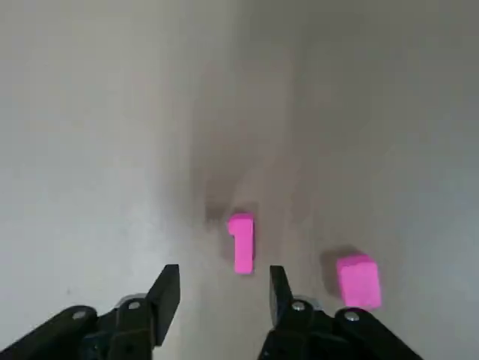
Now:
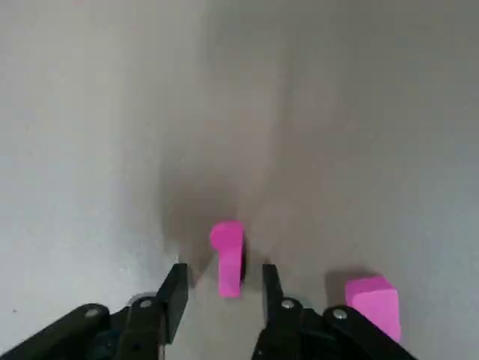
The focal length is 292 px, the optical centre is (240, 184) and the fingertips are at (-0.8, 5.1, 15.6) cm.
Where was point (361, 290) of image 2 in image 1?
[347, 264]
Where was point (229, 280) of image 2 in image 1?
[242, 260]
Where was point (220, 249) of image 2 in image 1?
[235, 235]
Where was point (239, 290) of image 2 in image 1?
[251, 268]
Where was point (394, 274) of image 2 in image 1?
[376, 253]
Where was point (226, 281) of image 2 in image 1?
[240, 260]
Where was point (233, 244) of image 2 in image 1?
[245, 231]
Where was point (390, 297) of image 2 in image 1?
[370, 270]
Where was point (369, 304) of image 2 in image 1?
[353, 276]
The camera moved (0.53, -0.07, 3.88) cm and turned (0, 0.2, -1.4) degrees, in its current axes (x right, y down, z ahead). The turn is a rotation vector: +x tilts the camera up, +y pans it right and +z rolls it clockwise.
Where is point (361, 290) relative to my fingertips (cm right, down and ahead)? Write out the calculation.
Match in image 1: (347, 264)
Lens distortion: small
Without the rotation = (347, 264) rotated by (0, -0.2, 1.4) degrees = (344, 266)
Shift in y = 266 - 290 = -24 px
Pixels from centre = 266 - 184 = 82 px
Depth = (focal length * move down - pixels from centre * move ahead) / shift = (292 * (-0.07) - 82 * 3.88) / (-24) = (-20.44 - 318.16) / (-24) = -338.6 / (-24) = 14.1 cm
Right of the camera = (x - centre x) * depth / focal length = (361 - 240) * 14.1 / 292 = 5.8 cm
Down from the camera = (y - centre y) * depth / focal length = (290 - 184) * 14.1 / 292 = 5.1 cm
Offset = (right, down, depth) - fingertips = (5.8, 5.1, 14.1) - (-0.8, 5.1, 15.6) = (6.6, 0.0, -1.5) cm
If I closed now, would that point be between the fingertips? no
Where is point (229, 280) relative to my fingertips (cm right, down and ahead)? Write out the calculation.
Match in image 1: (242, 260)
Lens distortion: small
Without the rotation = (242, 260) rotated by (0, -0.2, 1.4) degrees = (239, 260)
Shift in y = 260 - 280 = -20 px
Pixels from centre = 260 - 184 = 76 px
Depth = (focal length * move down - pixels from centre * move ahead) / shift = (292 * (-0.07) - 76 * 3.88) / (-20) = (-20.44 - 294.88) / (-20) = -315.32 / (-20) = 15.8 cm
Right of the camera = (x - centre x) * depth / focal length = (229 - 240) * 15.8 / 292 = -0.6 cm
Down from the camera = (y - centre y) * depth / focal length = (280 - 184) * 15.8 / 292 = 5.2 cm
Offset = (right, down, depth) - fingertips = (-0.6, 5.2, 15.8) - (-0.8, 5.1, 15.6) = (0.2, 0.1, 0.2) cm
If I closed now, would that point be between the fingertips? yes
